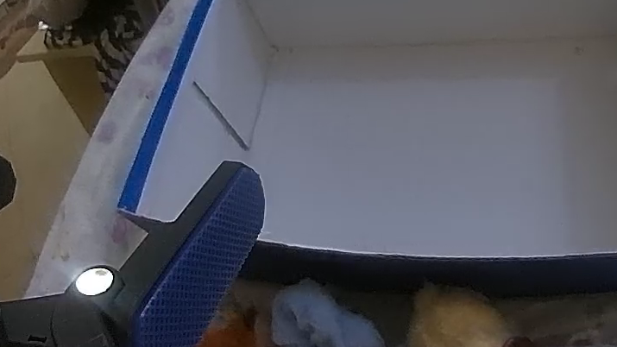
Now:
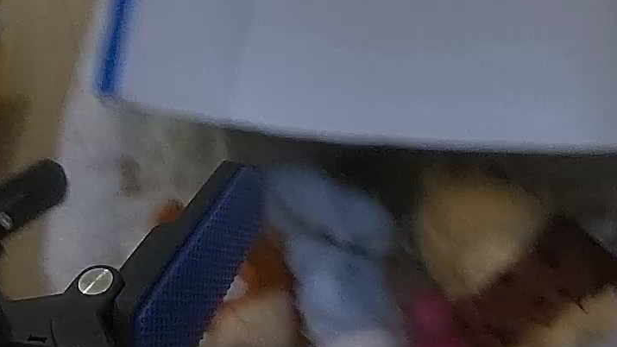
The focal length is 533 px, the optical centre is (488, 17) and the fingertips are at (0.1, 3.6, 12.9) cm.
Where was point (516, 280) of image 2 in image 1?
out of view
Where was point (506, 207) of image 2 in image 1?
[489, 319]
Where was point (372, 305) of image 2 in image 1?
out of view
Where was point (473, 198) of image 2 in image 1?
[461, 311]
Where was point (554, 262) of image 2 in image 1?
out of view
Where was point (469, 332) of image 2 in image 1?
out of view
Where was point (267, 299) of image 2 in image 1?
out of view
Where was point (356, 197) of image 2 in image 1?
[355, 319]
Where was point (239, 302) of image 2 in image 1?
out of view
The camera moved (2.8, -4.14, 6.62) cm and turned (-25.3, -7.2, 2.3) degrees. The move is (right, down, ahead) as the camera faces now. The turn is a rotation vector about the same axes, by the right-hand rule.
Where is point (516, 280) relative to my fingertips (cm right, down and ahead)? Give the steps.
Match in image 1: out of view, so can't triangulate
Estimated depth ≈ 17.3 cm
Right of the camera ≈ 1.0 cm
Down from the camera ≈ 9.4 cm
From the fingertips = (right, down, depth) − fingertips = (1.0, 9.4, 17.3) − (0.1, 3.6, 12.9) = (0.9, 5.8, 4.4) cm
If I closed now, would that point be between the fingertips? no
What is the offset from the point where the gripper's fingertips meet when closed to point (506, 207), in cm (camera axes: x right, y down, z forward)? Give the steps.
Match in image 1: (489, 319)
Lens distortion: too large to triangulate
Estimated depth ≈ 19.9 cm
Right of the camera ≈ 0.7 cm
Down from the camera ≈ 7.4 cm
From the fingertips = (right, down, depth) − fingertips = (0.7, 7.4, 19.9) − (0.1, 3.6, 12.9) = (0.6, 3.8, 7.0) cm
If I closed now, would that point be between the fingertips? no
